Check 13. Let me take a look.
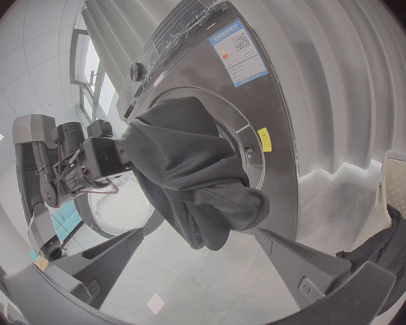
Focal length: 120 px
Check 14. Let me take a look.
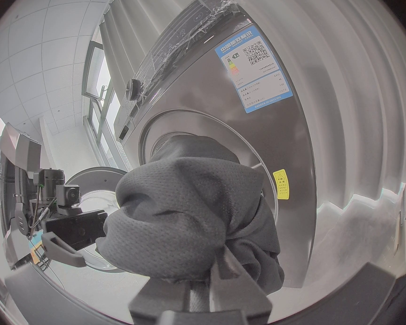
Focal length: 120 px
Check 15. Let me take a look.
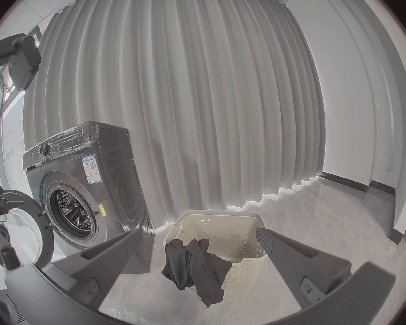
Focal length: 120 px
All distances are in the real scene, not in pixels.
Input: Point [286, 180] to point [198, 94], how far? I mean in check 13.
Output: about 29.4 cm
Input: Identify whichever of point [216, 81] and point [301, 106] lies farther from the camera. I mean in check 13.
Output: point [301, 106]
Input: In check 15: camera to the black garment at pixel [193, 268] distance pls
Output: about 29.6 cm
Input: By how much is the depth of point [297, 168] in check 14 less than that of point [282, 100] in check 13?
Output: 3.2 cm
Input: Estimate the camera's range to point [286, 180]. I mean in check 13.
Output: about 26.4 cm
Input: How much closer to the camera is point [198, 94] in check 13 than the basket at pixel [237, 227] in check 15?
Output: 27.6 cm
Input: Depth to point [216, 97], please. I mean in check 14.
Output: about 17.6 cm
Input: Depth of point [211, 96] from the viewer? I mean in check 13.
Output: about 24.9 cm
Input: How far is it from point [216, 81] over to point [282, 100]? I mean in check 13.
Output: about 12.9 cm
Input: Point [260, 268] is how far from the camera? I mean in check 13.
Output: about 36.7 cm
